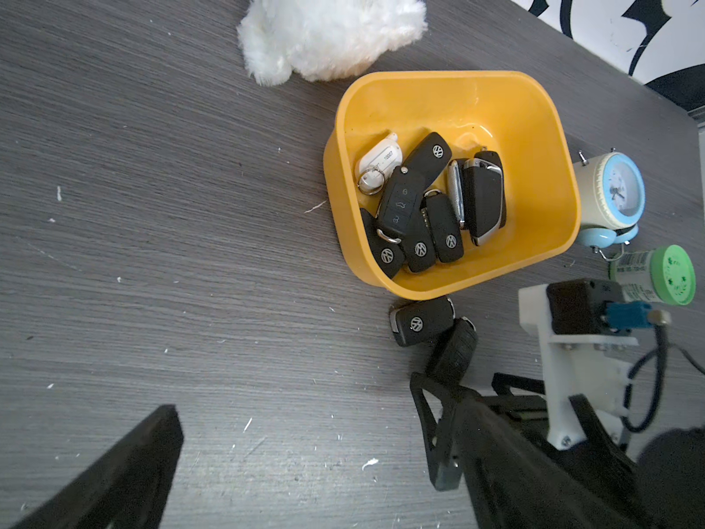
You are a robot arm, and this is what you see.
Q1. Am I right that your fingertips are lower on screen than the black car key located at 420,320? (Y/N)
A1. Y.

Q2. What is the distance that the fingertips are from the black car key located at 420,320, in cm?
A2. Distance is 19.9 cm.

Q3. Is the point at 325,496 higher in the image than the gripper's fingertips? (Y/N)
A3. N.

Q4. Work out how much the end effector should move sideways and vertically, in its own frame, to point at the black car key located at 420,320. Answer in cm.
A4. Move the gripper 9.7 cm to the right and 8.3 cm down.

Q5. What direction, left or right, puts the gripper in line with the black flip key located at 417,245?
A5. Right, judging by the image.

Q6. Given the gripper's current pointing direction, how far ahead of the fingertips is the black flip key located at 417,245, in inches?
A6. I'd say 7.4 in.

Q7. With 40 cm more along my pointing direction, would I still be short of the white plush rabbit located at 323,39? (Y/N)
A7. N

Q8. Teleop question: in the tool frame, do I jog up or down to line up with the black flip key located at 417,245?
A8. The gripper should go down.

